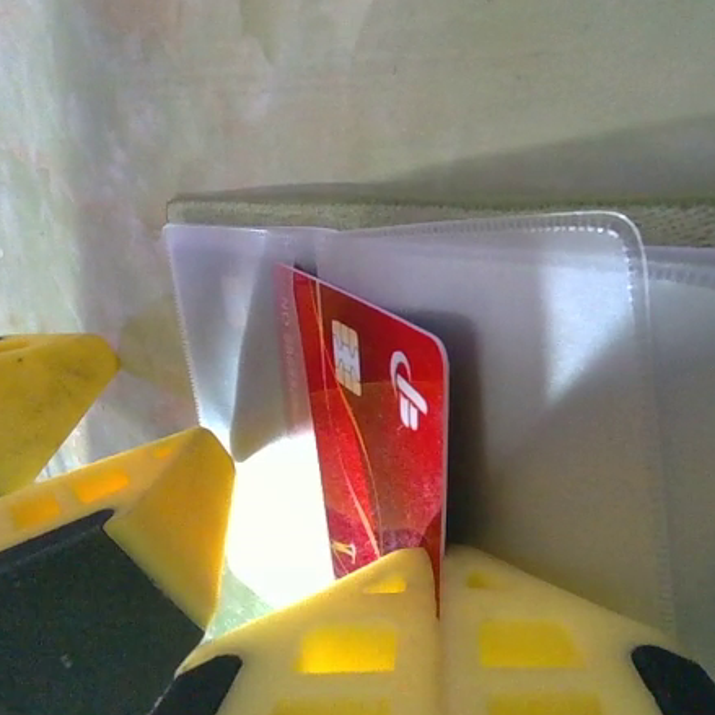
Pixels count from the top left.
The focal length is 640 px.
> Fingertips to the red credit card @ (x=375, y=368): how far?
0.035 m away.
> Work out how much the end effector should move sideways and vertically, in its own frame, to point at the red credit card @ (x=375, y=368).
Go 0.010 m left and 0.021 m up.
